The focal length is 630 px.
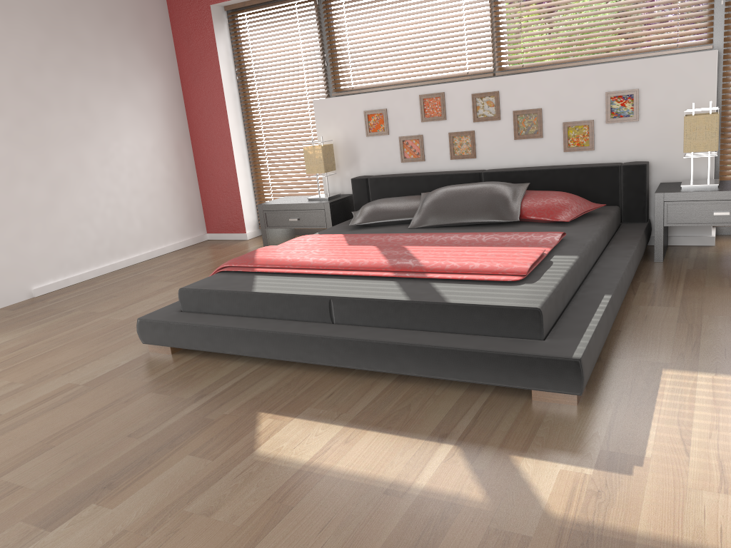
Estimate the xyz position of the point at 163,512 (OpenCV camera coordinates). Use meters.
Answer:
(-0.60, 0.71, 1.88)

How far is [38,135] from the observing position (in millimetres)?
4710

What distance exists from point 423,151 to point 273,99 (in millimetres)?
1648

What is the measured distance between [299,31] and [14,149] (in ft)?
7.96

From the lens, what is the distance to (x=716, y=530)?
5.10 feet

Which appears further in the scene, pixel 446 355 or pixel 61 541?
pixel 446 355

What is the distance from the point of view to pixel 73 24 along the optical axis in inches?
194

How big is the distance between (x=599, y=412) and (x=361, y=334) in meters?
0.97

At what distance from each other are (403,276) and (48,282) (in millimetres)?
3210

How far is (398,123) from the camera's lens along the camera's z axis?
192 inches

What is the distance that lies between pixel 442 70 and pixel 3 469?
13.0 ft

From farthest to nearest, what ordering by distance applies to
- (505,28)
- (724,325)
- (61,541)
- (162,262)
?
(162,262)
(505,28)
(724,325)
(61,541)

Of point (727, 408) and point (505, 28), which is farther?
point (505, 28)

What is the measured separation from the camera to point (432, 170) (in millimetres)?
4854

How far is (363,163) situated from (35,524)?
376cm

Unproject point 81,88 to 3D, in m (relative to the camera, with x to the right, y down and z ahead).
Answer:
(-2.25, -1.46, 5.01)

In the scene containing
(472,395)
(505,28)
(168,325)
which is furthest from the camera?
(505,28)

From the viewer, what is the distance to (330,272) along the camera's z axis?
3122 mm

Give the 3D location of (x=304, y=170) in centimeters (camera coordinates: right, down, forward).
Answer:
(-55, -94, 575)

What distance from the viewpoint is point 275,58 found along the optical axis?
5636 mm

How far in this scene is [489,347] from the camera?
235 centimetres

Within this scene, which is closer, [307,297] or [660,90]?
[307,297]

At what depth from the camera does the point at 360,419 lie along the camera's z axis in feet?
7.58
